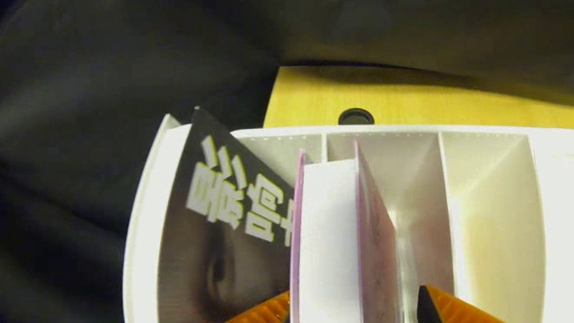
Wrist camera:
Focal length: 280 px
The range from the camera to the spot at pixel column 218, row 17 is 30.7 cm.
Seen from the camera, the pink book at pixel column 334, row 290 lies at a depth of 9.3 cm.
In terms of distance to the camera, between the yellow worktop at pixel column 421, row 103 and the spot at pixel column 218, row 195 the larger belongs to the yellow worktop at pixel column 421, row 103.
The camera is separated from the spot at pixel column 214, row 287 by 12.3 cm.
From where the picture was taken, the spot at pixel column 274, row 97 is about 49.6 cm away.
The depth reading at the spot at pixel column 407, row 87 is 45.3 cm.
